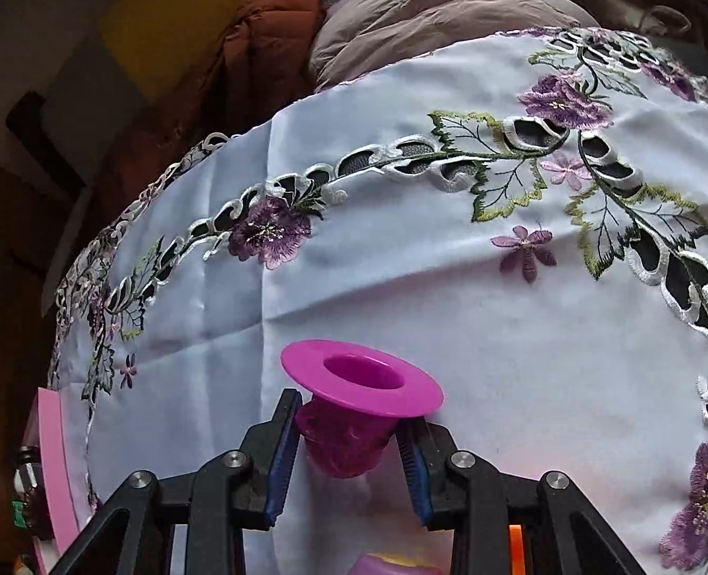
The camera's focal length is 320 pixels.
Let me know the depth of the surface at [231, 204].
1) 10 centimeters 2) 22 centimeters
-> 2
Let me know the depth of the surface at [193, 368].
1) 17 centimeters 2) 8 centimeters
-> 1
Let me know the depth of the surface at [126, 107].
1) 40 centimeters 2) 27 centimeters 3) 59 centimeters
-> 3
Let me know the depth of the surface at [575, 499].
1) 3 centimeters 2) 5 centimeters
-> 2
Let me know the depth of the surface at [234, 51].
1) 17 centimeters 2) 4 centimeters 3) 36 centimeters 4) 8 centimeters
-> 3
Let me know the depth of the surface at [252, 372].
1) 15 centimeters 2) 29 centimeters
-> 1
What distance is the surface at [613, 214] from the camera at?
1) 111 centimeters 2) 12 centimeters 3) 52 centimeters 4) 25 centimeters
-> 2
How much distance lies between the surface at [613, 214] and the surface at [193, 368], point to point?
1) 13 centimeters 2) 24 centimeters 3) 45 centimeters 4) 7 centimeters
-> 2
